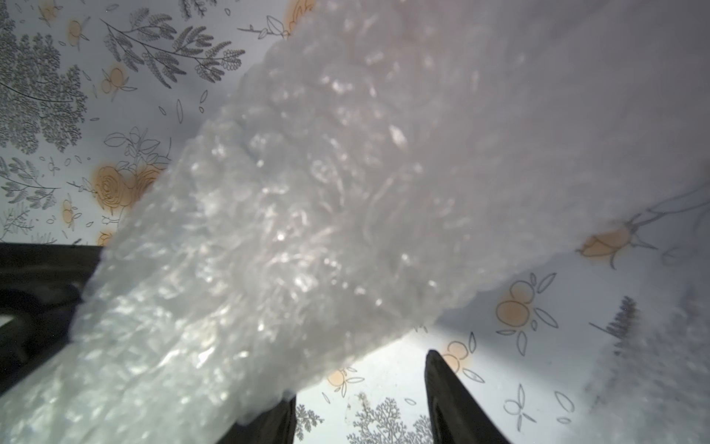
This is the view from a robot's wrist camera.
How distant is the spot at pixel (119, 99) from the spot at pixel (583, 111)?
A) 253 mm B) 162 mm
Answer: A
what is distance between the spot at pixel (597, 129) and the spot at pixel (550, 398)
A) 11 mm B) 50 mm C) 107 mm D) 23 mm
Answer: C
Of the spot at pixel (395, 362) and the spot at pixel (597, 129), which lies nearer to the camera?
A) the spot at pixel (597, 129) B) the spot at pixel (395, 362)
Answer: A
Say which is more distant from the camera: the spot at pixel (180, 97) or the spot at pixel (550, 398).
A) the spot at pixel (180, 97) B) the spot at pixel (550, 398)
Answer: A
